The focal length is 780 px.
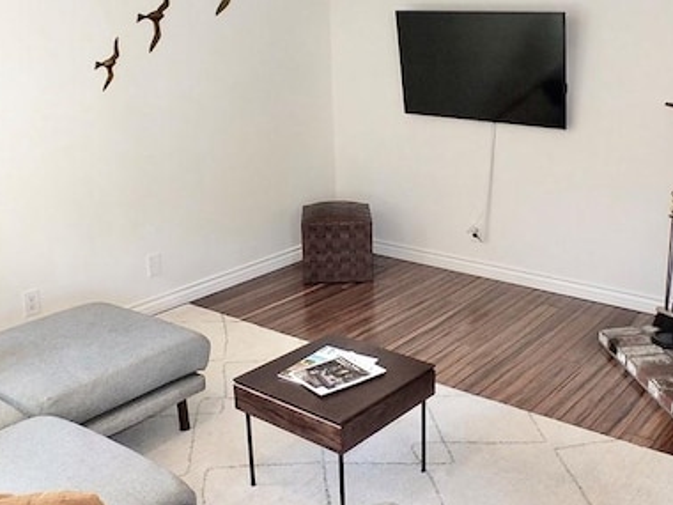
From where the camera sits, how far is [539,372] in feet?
12.3

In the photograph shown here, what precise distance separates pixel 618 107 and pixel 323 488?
104 inches

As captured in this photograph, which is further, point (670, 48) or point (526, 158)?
point (526, 158)

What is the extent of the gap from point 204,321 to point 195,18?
1730 mm

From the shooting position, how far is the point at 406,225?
17.8ft

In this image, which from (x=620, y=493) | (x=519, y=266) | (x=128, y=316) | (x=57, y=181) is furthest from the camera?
(x=519, y=266)

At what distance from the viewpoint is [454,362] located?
12.8 feet

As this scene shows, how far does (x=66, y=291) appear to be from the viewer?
423 centimetres

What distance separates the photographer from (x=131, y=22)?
4.23m

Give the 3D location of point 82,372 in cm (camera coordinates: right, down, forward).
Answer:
(-91, 43, 295)

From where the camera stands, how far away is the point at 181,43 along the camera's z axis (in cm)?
448

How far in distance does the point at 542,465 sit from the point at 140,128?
9.13 ft

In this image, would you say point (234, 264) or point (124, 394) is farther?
point (234, 264)

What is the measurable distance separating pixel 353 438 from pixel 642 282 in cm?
250

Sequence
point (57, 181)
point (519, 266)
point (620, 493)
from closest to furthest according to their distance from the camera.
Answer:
point (620, 493) → point (57, 181) → point (519, 266)

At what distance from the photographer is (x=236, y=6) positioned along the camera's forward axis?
4.72 m

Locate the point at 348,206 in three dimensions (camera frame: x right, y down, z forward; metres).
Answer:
(0.08, -0.31, 5.26)

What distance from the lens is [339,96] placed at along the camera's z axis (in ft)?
18.0

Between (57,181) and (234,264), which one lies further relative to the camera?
(234,264)

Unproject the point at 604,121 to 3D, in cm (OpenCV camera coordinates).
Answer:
(151, -74, 425)

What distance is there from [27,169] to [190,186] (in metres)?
1.00

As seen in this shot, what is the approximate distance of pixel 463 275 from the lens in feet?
16.8

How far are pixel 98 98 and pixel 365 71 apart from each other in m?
1.87
